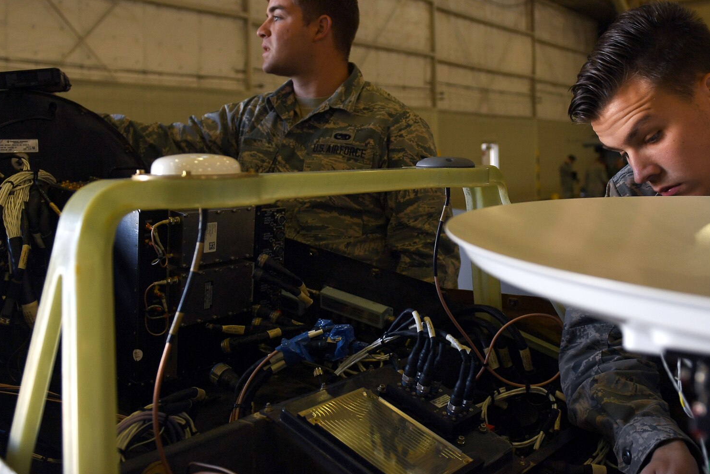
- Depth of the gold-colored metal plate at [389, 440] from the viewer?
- The camera is 99.0 cm from the gold-colored metal plate at [389, 440].
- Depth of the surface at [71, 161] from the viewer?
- The camera is 159.3 cm from the surface at [71, 161].
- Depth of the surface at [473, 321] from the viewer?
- The camera is 143.2 cm from the surface at [473, 321].
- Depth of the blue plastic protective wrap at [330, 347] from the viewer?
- The camera is 128.8 cm from the blue plastic protective wrap at [330, 347].
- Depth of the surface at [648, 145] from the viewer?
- The camera is 138.7 cm from the surface at [648, 145].
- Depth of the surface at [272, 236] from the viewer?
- The camera is 152.4 cm from the surface at [272, 236].
